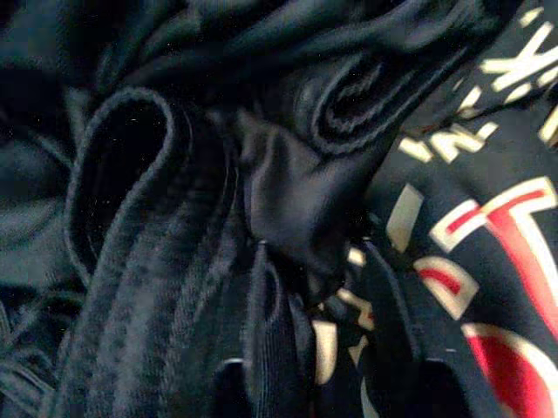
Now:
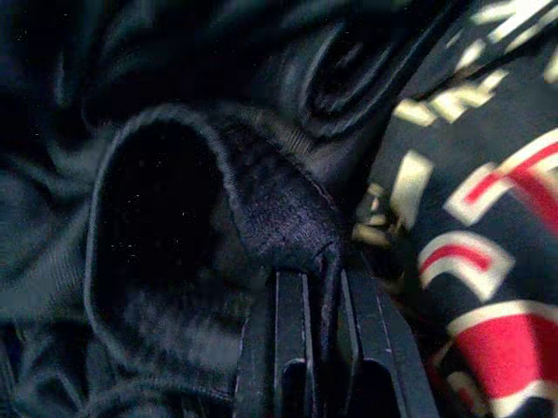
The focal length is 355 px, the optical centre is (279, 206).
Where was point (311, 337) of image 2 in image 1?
on the gripper
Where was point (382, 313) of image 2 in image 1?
on the gripper
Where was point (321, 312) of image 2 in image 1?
on the gripper
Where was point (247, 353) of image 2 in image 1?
on the gripper
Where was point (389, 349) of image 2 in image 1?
on the gripper
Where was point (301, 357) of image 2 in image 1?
on the gripper
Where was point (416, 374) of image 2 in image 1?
on the gripper
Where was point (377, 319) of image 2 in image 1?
on the gripper
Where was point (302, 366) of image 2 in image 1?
on the gripper
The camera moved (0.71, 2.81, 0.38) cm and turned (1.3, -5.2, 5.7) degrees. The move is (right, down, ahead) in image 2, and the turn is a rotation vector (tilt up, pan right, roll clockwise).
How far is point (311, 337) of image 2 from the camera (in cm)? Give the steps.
Same point in image 1: it moves with the camera, so can't triangulate
Estimated depth ≈ 6.9 cm
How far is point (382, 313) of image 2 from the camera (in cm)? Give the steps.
Same point in image 1: it moves with the camera, so can't triangulate
Estimated depth ≈ 7.1 cm
